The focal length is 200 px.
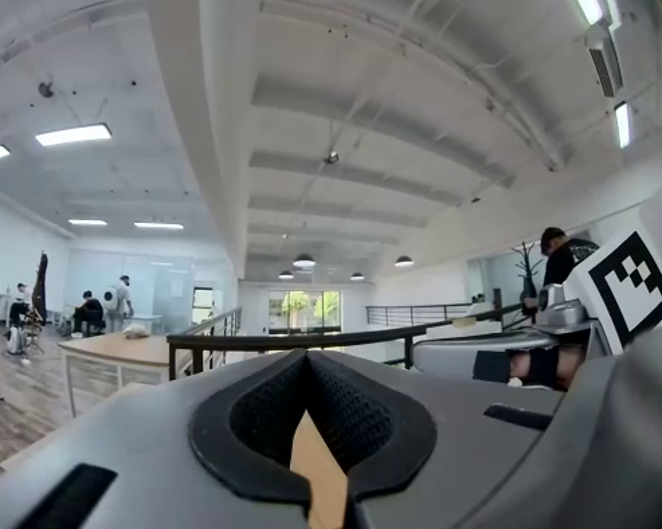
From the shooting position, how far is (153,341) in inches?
58.07

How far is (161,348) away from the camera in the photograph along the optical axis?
51.59 inches

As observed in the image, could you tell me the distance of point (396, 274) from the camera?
6.803 m

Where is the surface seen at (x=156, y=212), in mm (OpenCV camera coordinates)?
(-4753, -1393, 4231)

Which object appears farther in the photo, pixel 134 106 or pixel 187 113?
pixel 134 106

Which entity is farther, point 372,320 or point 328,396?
point 372,320

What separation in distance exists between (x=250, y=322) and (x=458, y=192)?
7.106 m

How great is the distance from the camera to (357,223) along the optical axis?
5.958 meters

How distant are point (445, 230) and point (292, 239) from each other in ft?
15.385

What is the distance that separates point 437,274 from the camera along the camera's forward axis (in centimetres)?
600.6

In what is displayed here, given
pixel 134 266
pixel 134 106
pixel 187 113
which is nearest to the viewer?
pixel 187 113

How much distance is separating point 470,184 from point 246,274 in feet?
22.769

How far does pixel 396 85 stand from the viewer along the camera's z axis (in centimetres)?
195.1

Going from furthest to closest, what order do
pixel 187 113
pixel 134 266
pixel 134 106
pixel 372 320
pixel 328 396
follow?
pixel 372 320
pixel 134 266
pixel 134 106
pixel 187 113
pixel 328 396

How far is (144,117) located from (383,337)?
13.055 ft

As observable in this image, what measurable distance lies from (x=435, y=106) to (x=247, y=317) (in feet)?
22.406

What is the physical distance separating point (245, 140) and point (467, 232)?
5.910m

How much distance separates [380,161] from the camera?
3609 millimetres

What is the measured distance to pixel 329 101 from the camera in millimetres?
2171

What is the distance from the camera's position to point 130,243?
3959mm

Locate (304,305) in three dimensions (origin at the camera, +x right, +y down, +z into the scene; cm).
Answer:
(-86.0, 135.3, 655.6)

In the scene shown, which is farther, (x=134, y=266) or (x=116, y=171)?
(x=134, y=266)

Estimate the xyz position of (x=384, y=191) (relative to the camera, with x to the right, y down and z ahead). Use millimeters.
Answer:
(1296, -1707, 4610)
